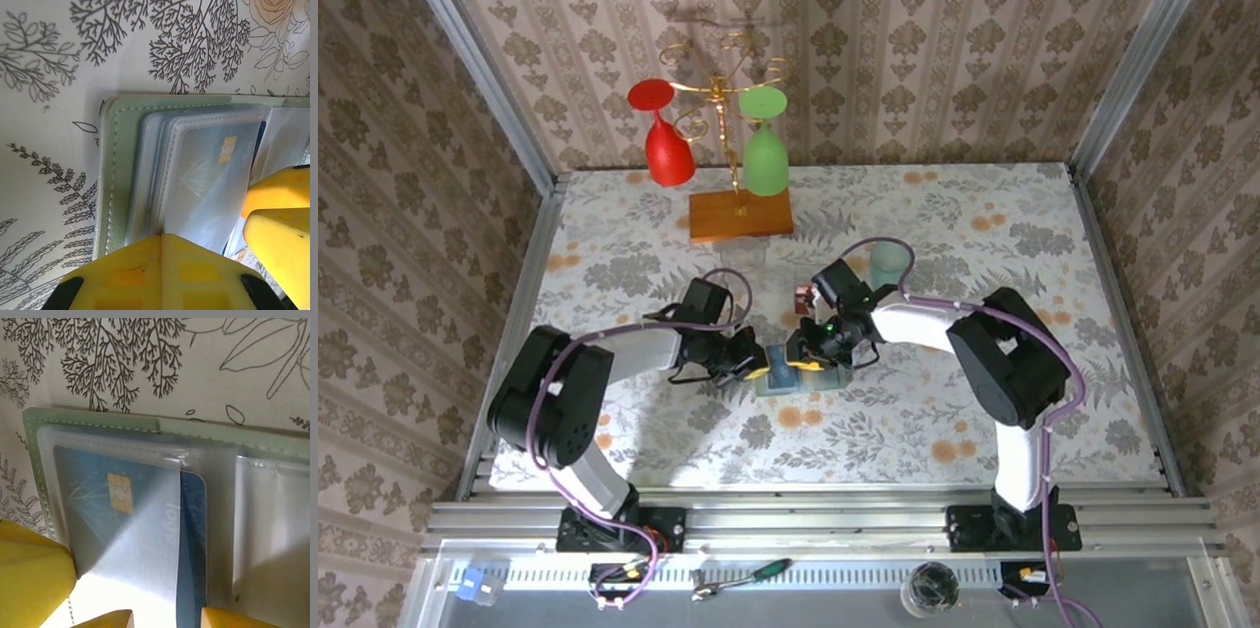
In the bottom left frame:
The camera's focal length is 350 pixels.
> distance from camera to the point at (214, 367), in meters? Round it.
0.08 meters from the camera.
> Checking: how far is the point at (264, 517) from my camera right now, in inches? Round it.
The depth is 3 inches.
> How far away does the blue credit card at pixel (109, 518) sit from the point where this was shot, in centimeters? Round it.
The camera is 10 centimeters from the blue credit card at pixel (109, 518).
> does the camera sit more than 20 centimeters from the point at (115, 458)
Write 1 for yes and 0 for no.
0
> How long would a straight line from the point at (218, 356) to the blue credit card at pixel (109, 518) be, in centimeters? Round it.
roughly 5 centimeters
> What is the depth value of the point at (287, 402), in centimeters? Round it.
Somewhere near 7 centimeters.
